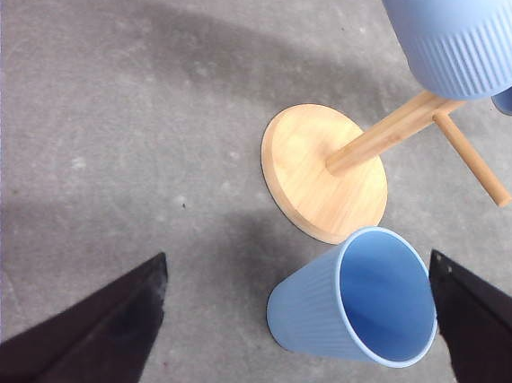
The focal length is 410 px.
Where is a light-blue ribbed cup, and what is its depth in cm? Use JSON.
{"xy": [357, 304], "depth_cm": 32.4}
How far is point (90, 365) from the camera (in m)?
0.084
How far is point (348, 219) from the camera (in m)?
0.395
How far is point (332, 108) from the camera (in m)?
0.470
